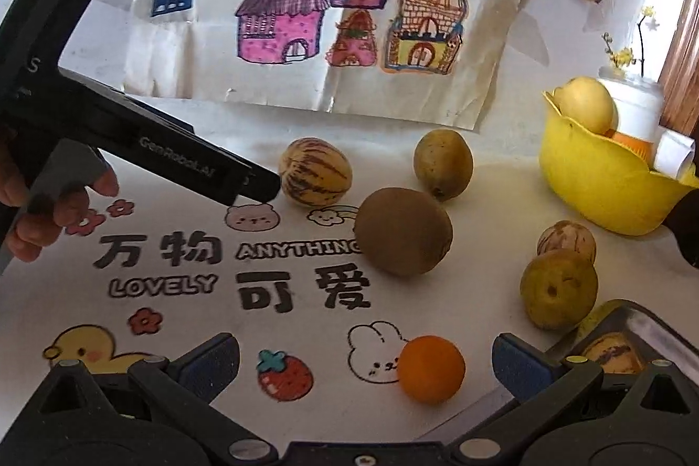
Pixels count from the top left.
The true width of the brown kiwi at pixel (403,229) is six centimetres.
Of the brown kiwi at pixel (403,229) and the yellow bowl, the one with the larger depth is the yellow bowl.
